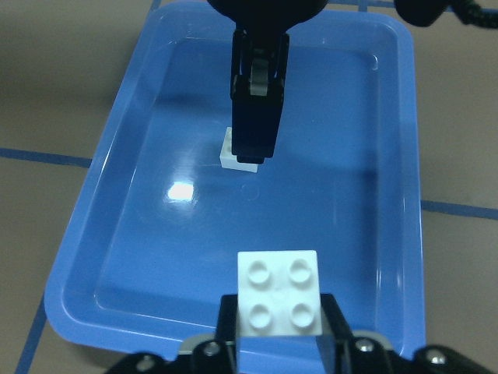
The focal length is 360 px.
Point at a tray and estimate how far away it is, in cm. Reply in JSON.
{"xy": [161, 222], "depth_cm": 30.8}
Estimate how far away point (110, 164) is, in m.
0.31
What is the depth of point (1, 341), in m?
0.27
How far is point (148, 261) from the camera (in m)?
0.29
